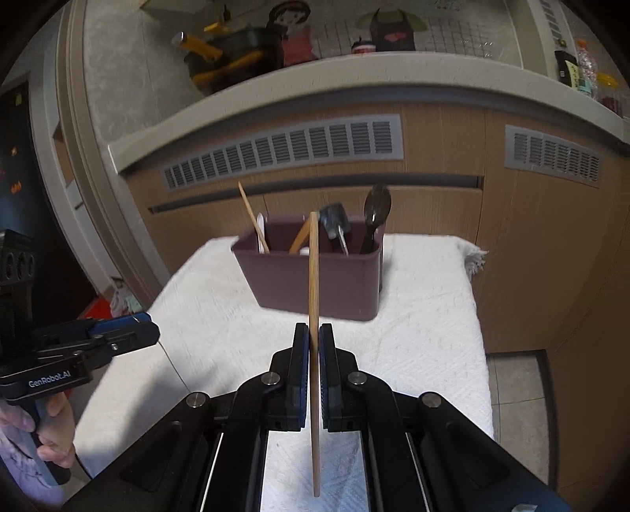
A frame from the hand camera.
Distance of the spot at column 503, row 234 relative to the spot at column 167, row 151, in mm? A rough figure will do.
793 millimeters
Relative to the spot at column 472, row 303, how far back does the spot at column 319, row 130 sit, in mm? A rough figure will do.
97 millimeters more distance.
When you look at this photo, can you tell me which of the two, the spot at column 282, row 443 or the spot at column 215, row 369, is positioned farther away from the camera that took it?
The spot at column 215, row 369.
Estimate the camera's range to the spot at column 334, row 262. In mm, please. A rough figure will do.
Estimated at 253 millimeters.
